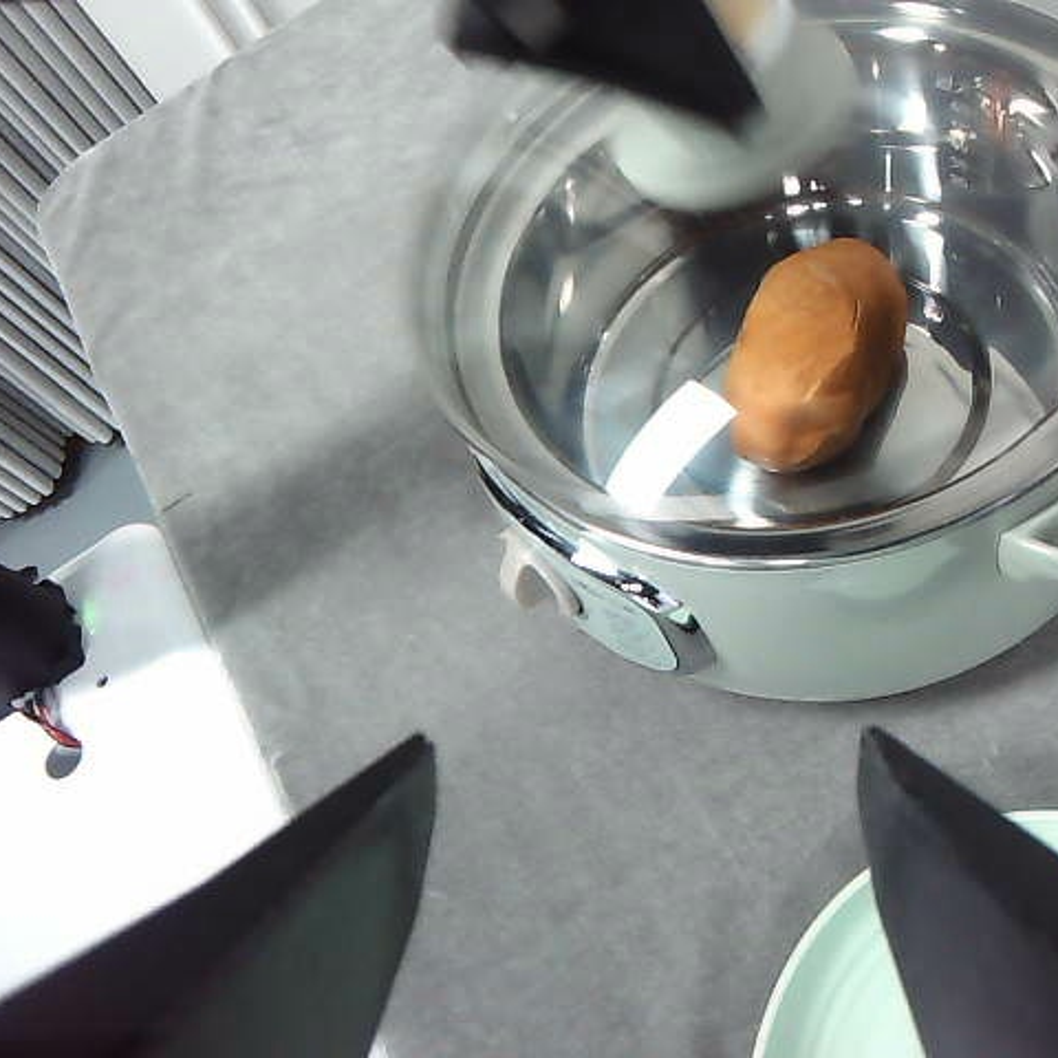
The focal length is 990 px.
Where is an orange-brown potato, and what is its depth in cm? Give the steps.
Position in the image: (816, 358)
Edges: (781, 471), (854, 240)
Apparent size = √((854 - 781)² + (471 - 240)²) = 242 px
Real size ≈ 8.9 cm
Distance = focal length × real size / apparent size = 990 × 8.9 / 242 = 36.4 cm
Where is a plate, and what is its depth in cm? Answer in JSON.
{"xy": [836, 1003], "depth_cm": 33.2}
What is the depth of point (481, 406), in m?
0.33
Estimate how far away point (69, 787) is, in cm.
45.9
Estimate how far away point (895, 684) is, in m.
0.34
